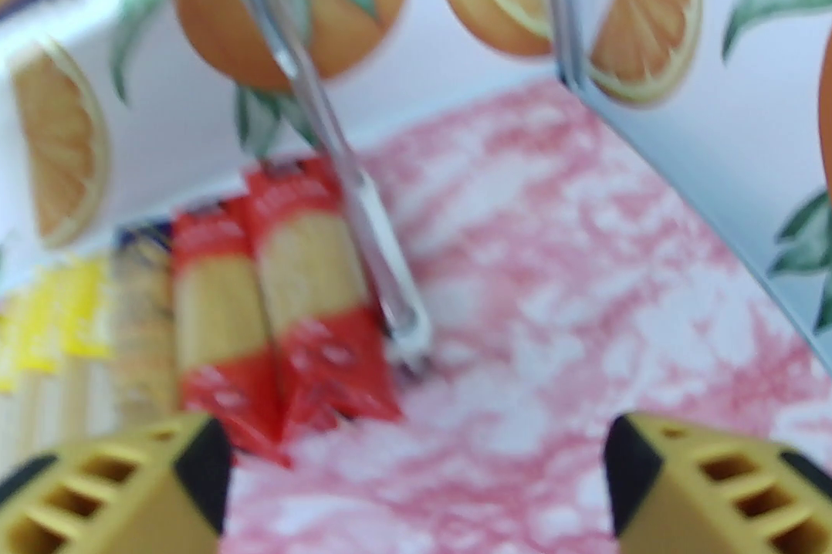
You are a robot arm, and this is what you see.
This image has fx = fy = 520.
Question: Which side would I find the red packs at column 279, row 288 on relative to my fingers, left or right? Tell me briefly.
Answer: The red packs at column 279, row 288? left.

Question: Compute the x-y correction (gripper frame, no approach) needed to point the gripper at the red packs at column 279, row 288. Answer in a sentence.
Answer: You'd move 9.9 centimetres to the left and 13.0 centimetres down.

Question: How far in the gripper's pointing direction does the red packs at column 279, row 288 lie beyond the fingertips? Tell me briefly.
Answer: Around 22.5 centimetres to go.

